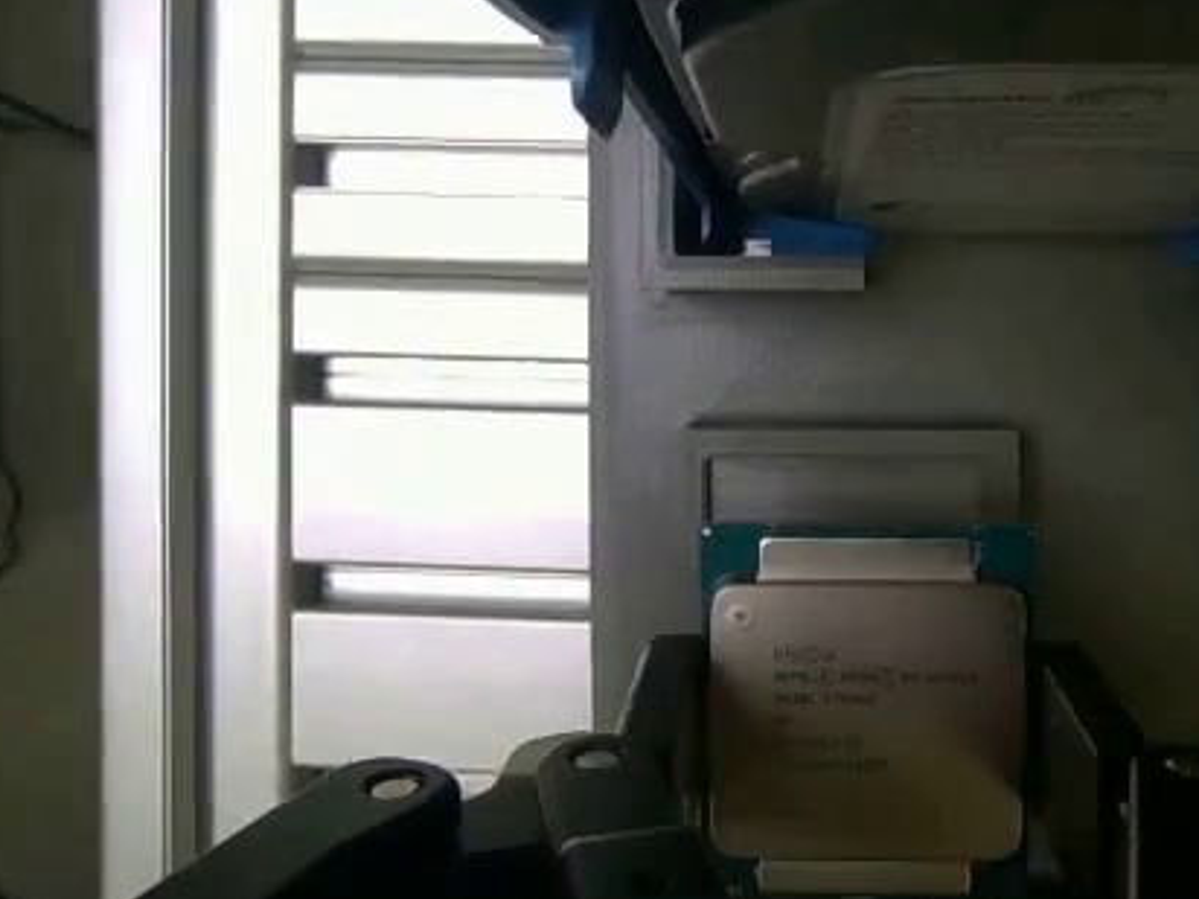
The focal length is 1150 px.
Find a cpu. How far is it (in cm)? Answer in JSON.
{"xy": [865, 711], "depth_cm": 14.0}
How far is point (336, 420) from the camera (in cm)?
21.5
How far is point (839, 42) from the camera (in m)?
0.076
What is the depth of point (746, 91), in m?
0.090
